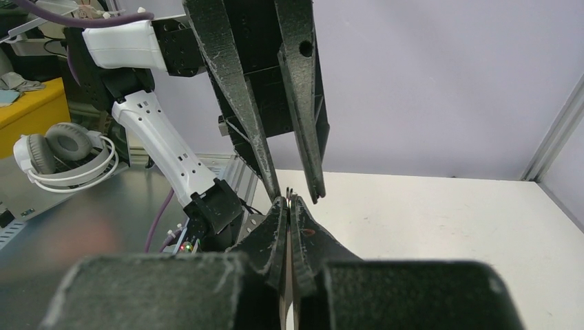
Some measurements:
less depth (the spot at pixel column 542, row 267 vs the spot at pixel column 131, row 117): the spot at pixel column 131, row 117
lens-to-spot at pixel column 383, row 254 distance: 22.4 in
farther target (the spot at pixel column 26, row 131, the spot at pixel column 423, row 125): the spot at pixel column 26, row 131
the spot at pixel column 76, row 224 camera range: 24.4 in
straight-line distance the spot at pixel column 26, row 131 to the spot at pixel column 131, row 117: 88.1 in
